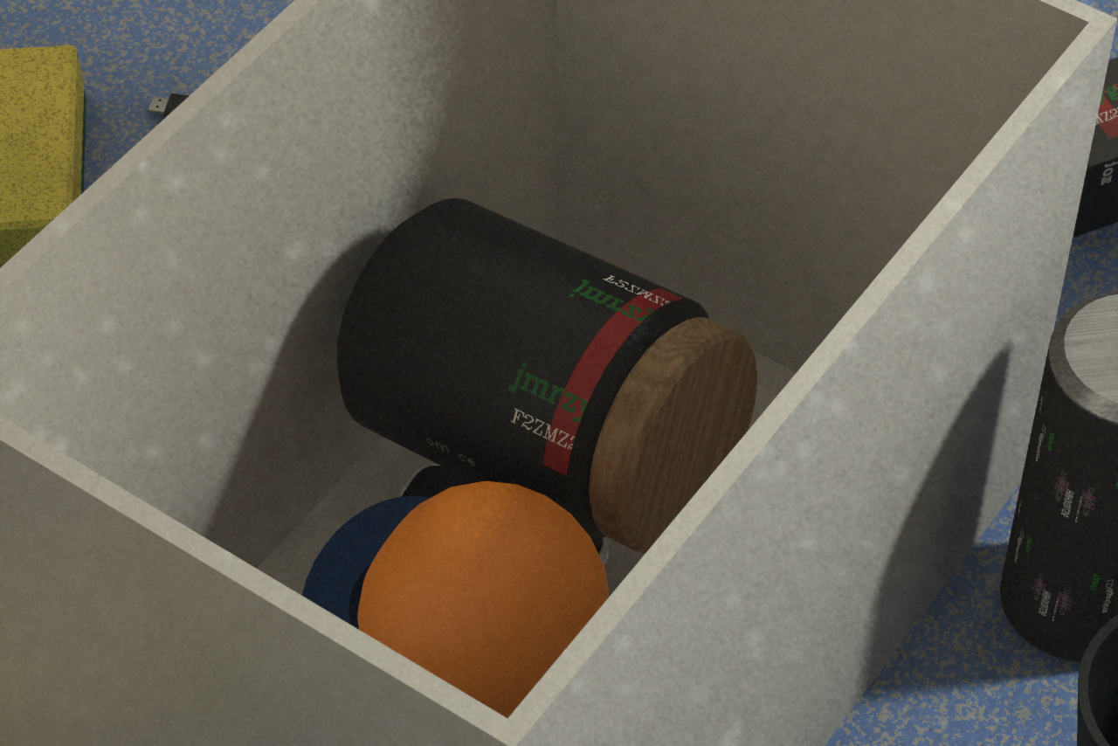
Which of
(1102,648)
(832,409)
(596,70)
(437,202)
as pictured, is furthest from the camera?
(596,70)

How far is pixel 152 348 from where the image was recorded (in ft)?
2.731

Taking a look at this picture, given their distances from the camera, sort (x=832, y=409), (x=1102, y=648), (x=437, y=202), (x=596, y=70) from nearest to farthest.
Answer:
(x=832, y=409), (x=1102, y=648), (x=437, y=202), (x=596, y=70)

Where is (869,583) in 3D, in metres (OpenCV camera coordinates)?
(0.096, 0.065, 0.872)

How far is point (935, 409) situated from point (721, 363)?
6.9 centimetres

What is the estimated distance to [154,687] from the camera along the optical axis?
76.8 cm

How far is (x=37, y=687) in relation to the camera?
0.821 meters

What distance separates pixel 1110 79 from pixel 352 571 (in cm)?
36.5

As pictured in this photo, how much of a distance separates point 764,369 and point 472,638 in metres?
0.262

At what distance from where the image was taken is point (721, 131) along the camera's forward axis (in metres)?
0.949

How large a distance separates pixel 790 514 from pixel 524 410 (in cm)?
12.1

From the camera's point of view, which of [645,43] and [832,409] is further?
[645,43]

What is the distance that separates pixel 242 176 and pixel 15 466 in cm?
14.2

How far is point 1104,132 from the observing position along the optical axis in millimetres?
1041

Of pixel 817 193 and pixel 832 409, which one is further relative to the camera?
pixel 817 193

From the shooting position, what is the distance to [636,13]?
0.935 meters

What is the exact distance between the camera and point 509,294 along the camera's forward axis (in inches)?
34.28

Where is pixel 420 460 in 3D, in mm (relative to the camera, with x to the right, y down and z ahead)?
(-48, 31, 989)

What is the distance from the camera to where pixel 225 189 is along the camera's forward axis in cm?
82.6

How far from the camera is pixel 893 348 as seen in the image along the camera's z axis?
0.776 metres

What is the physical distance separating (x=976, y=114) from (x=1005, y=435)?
4.76 inches

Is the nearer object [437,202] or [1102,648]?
[1102,648]

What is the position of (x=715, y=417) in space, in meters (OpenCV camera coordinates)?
(0.049, 0.014, 0.881)
